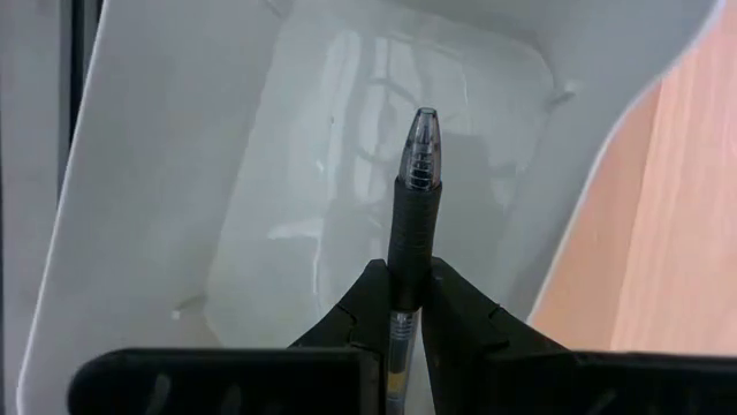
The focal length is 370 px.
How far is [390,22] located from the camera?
16.1 centimetres

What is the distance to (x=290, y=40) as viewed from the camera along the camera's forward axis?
0.167 metres

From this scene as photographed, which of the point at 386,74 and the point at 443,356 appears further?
the point at 386,74

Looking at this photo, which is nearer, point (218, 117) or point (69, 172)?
point (69, 172)

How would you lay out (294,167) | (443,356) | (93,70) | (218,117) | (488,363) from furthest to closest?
(294,167)
(218,117)
(93,70)
(443,356)
(488,363)

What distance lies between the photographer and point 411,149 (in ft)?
0.267

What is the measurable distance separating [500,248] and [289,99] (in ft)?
0.380

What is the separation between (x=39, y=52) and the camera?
7.35 inches

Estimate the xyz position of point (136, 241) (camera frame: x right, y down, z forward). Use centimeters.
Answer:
(-8.5, 1.1, 13.3)

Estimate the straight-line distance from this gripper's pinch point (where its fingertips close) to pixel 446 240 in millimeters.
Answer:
61

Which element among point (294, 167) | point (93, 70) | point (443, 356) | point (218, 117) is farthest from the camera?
point (294, 167)

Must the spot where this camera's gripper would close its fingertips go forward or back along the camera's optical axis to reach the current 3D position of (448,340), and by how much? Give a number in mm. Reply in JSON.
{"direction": "back", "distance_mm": 37}

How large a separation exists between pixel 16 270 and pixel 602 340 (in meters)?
0.297

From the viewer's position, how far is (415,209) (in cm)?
8.4

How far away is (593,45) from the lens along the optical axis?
0.119 m

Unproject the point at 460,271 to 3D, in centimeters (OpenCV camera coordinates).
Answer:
(3.9, 2.7, 16.6)

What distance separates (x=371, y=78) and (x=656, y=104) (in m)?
0.118

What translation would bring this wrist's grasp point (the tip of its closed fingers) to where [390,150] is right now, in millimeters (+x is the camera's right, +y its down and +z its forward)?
(-2, -46, 57)

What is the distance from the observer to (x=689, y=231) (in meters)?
0.151

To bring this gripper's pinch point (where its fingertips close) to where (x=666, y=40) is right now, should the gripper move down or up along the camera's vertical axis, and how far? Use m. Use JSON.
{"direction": "up", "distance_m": 0.059}

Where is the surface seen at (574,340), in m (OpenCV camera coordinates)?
(0.089, 0.057, 0.162)

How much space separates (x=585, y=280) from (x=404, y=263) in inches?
4.36

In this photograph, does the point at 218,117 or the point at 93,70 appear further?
the point at 218,117

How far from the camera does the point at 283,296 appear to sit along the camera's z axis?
7.05 inches

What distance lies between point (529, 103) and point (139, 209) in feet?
0.511

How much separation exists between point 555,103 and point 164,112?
0.491ft

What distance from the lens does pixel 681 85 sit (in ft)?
0.483
